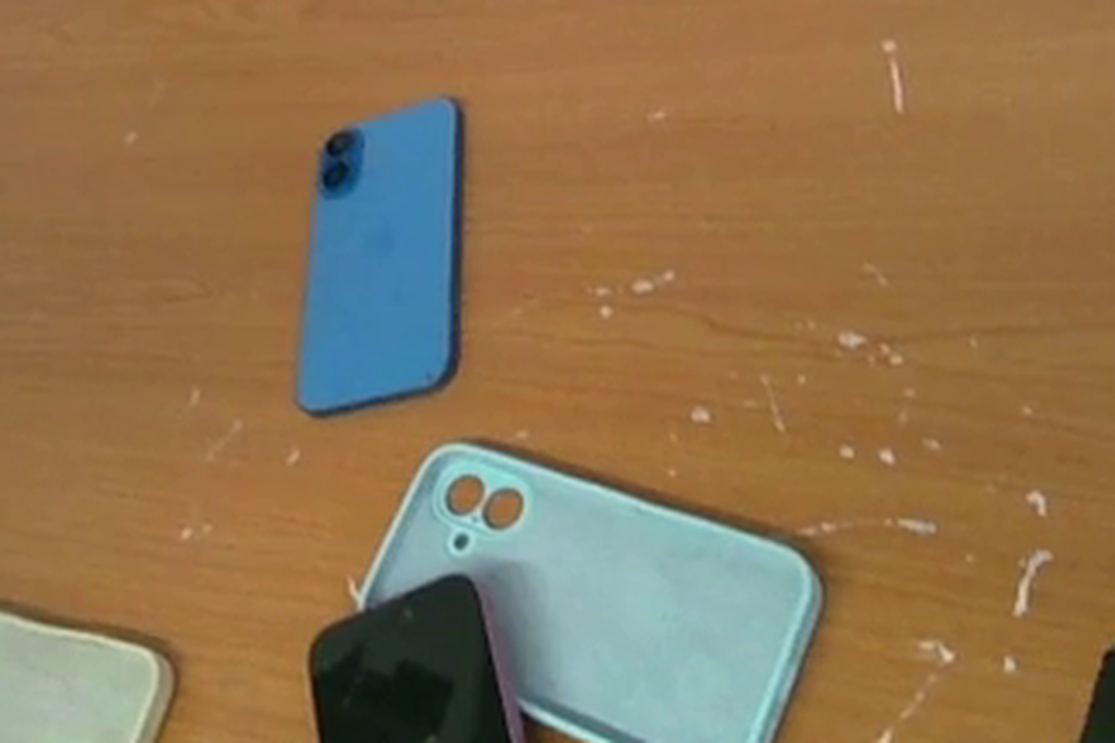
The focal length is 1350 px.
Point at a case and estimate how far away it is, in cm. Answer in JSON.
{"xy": [652, 624], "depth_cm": 42.2}
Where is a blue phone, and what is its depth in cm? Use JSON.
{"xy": [376, 331], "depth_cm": 54.3}
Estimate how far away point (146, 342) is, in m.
0.616
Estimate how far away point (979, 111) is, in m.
0.473
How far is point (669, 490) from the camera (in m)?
0.449
